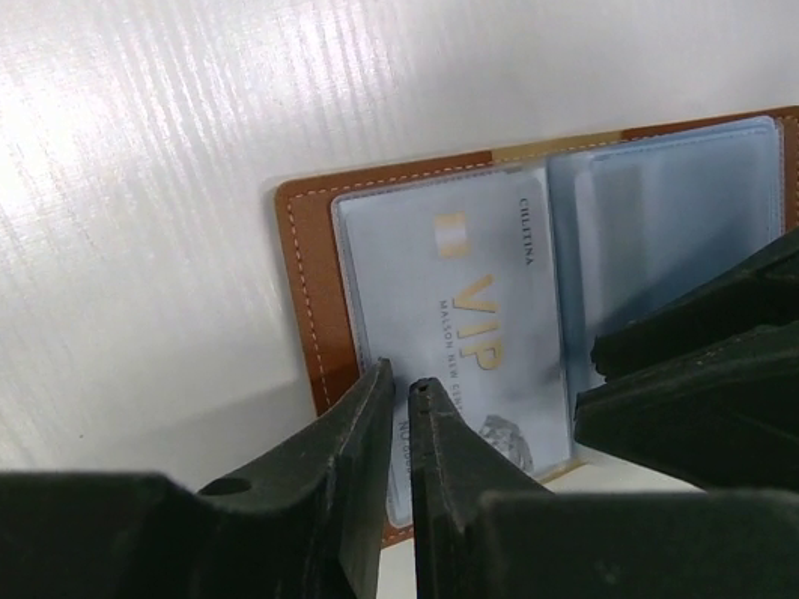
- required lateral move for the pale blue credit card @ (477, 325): right
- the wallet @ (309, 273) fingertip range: 0.04 m
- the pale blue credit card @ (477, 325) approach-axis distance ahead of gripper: 0.02 m
